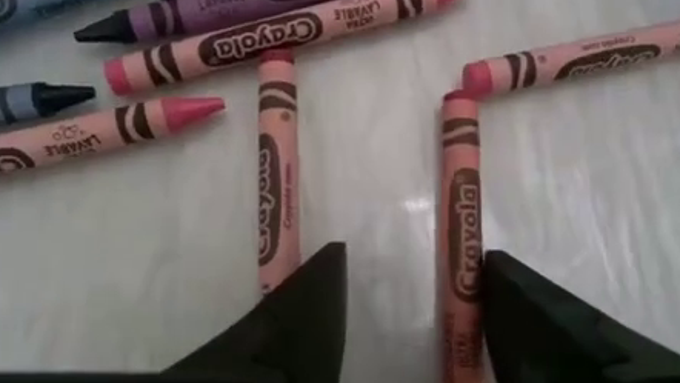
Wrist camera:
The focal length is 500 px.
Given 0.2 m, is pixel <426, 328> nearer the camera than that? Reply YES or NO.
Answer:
YES
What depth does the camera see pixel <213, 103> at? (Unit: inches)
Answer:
~4.2 in
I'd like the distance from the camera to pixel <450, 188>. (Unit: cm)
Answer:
~11.0 cm
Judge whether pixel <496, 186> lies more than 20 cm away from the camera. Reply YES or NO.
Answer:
NO
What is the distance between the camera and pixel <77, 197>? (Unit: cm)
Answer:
~10.4 cm
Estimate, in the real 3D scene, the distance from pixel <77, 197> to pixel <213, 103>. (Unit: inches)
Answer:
~1.3 in
